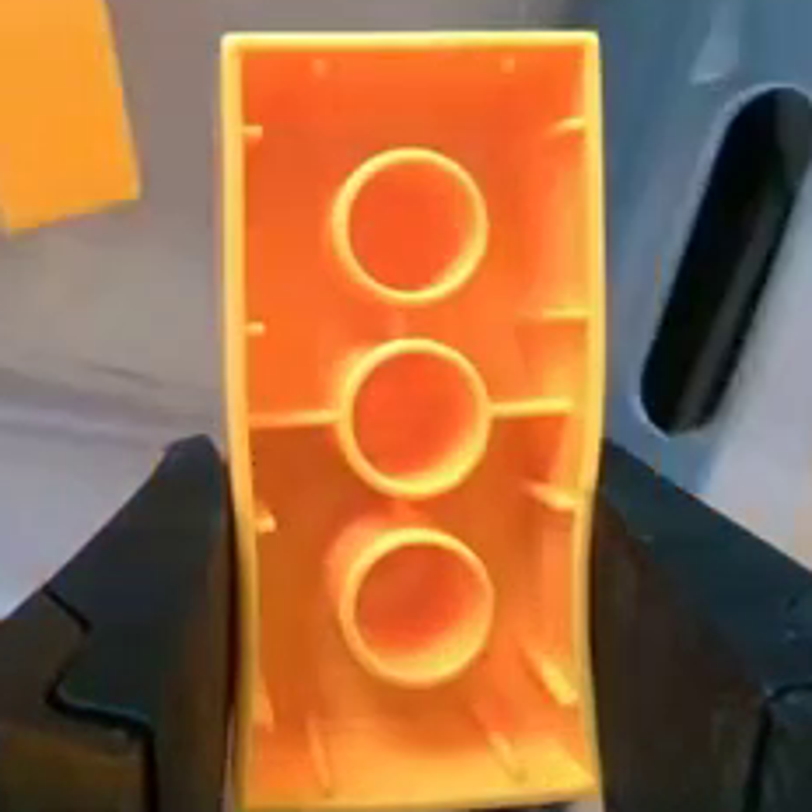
What's the span of the orange block at pixel (414, 169) along its longest direction?
=> 6.1 centimeters.
What is the depth value of the orange block at pixel (414, 169)?
=> 9.0 centimeters.
how wide would u say the orange block at pixel (414, 169) is
=> 3.0 centimeters.
